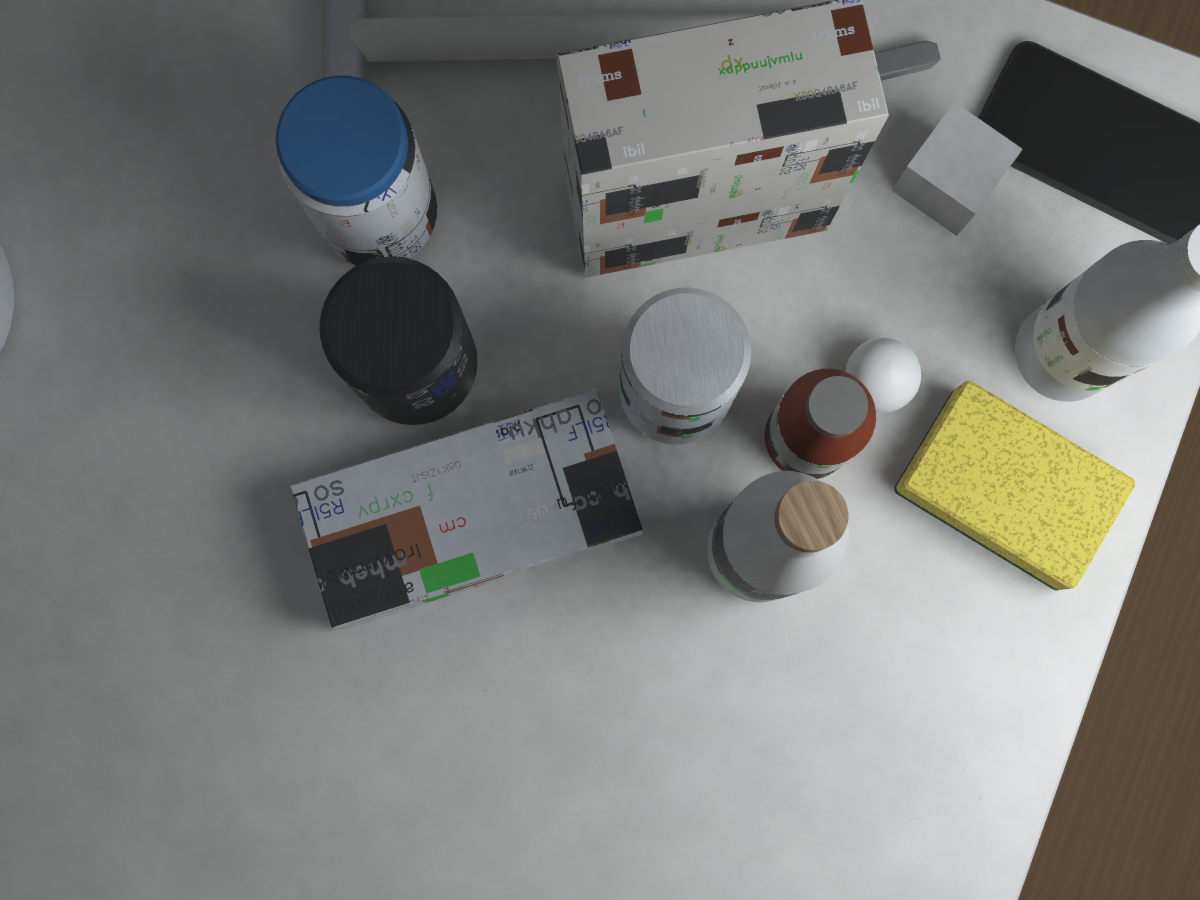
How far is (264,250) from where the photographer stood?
36.27 inches

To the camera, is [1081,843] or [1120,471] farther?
[1081,843]

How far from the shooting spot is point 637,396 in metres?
0.80

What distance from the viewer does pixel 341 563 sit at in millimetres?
861

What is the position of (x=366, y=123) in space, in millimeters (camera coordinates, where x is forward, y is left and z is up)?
(789, 118, 165)

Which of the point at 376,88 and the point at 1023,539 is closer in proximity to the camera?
the point at 376,88

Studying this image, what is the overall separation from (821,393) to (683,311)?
0.268 ft

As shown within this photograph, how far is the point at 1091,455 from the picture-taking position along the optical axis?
0.87 meters

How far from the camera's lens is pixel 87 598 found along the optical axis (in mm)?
895

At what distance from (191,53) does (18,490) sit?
27.9 cm

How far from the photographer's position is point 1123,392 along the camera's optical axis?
0.91m

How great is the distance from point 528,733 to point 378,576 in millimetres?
125

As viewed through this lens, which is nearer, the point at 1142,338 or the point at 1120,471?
the point at 1142,338

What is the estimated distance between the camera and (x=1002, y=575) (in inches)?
35.30

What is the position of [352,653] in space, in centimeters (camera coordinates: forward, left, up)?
(89.1, 14.1, -11.6)

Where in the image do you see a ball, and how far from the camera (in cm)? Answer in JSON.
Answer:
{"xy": [886, 372], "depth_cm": 86.9}

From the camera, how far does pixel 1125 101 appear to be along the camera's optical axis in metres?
0.92

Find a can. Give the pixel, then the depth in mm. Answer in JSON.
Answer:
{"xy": [682, 364], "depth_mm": 789}

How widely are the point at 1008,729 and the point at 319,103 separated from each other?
0.51 m
